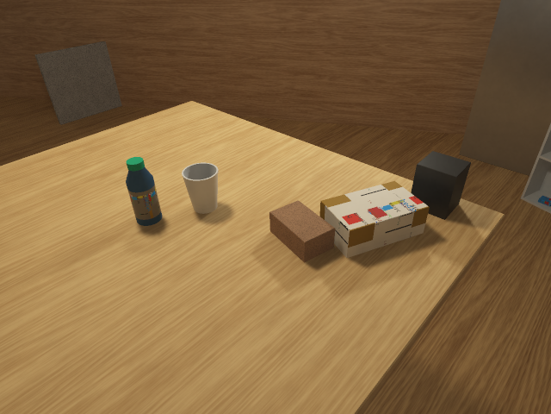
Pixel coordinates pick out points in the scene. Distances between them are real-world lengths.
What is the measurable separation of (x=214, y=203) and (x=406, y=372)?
112.3cm

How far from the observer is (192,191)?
2.482 feet

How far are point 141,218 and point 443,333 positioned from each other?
138.1 centimetres

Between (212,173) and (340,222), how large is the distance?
287 millimetres

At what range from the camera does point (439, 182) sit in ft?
2.388

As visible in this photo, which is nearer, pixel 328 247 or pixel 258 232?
pixel 328 247

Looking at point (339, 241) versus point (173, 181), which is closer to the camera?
point (339, 241)

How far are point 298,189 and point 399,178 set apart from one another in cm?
23.2

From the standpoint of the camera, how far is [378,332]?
21.63 inches

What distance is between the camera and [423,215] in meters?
0.696

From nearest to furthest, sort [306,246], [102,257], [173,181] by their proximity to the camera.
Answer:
[306,246]
[102,257]
[173,181]

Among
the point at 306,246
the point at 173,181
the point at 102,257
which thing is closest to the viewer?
the point at 306,246

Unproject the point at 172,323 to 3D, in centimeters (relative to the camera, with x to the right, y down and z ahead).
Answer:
(-14.9, 16.9, 57.0)

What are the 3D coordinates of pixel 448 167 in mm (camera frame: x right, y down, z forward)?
(320, -73, 728)

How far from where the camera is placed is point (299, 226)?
677mm

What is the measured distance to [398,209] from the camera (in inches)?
27.05

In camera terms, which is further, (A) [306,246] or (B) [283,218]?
(B) [283,218]

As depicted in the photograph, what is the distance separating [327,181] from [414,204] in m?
0.233

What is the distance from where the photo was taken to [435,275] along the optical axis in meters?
0.637

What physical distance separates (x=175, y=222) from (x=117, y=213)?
0.130 metres

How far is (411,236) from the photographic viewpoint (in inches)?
28.20

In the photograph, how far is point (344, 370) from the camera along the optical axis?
1.652 ft

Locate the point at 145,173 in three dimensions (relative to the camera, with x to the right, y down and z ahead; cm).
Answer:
(-23.8, -6.0, 71.7)
